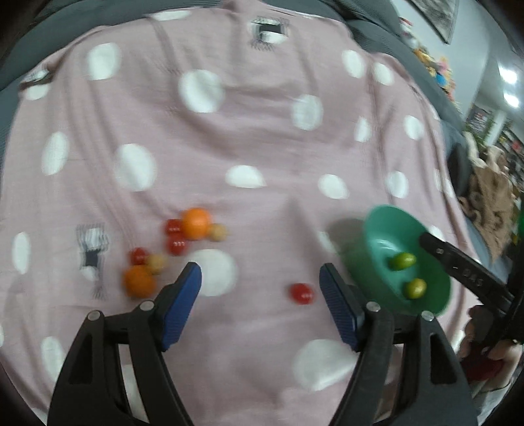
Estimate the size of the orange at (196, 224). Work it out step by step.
Physical size ≈ 4.4 cm
Edge pixels: (196, 207), (196, 240)
Size in pixels = 240 − 207 = 33 px
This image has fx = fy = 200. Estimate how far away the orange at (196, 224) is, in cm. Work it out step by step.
Distance from the camera = focal length × physical size / size in pixels = 200 × 4.4 / 33 = 26.7 cm
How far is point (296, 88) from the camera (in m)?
0.303
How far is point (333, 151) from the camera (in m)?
0.429
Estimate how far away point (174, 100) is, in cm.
24.8
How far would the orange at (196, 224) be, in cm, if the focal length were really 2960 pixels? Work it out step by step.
Distance from the camera = focal length × physical size / size in pixels = 2960 × 4.4 / 33 = 394.7 cm
